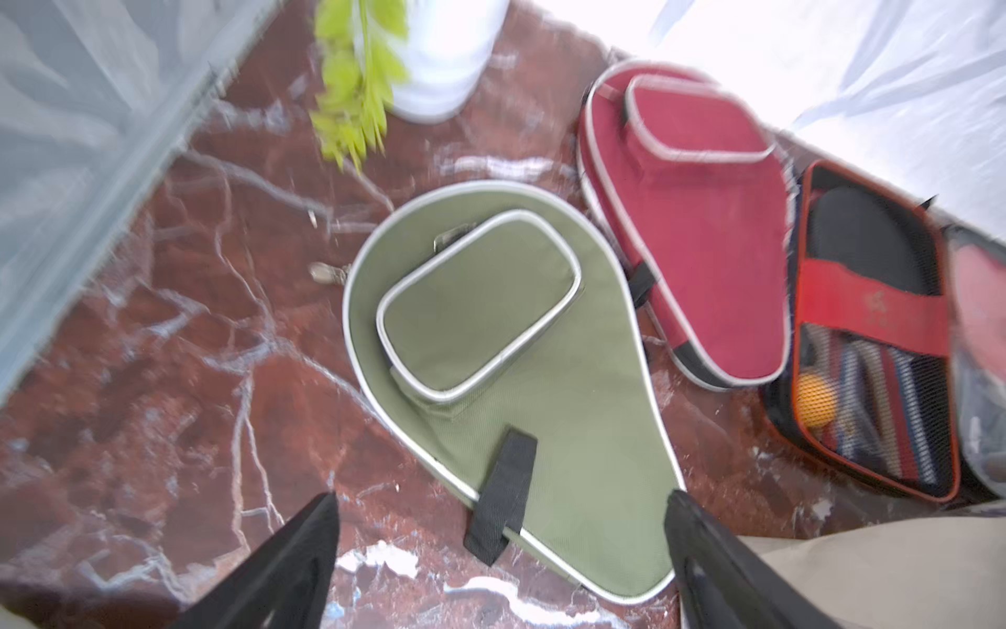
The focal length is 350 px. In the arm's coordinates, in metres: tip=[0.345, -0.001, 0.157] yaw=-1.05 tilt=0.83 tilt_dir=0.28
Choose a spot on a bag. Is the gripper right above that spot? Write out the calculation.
Bag: pixel (857, 402)
Spot straight below the gripper: (446, 473)
Offset right in the image ~ 0.331 m
Offset up in the image ~ 0.043 m
Image right, in the arm's axes = (cos(yaw), sin(yaw)) = (cos(-1.05), sin(-1.05)) = (0.498, -0.867)
Image up, in the arm's axes = (-sin(yaw), cos(yaw)) = (0.867, 0.498)
Move = offset right * image right + offset up * image up = 0.331 * (0.498, -0.867) + 0.043 * (0.867, 0.498) = (0.202, -0.266) m
New position = tip + move = (0.345, -0.001) + (0.202, -0.266) = (0.547, -0.267) m
Distance to move = sqrt(0.202**2 + (-0.266)**2) = 0.334 m
Lined up (within 0.02 m)? 0.334 >= 0.02, so no
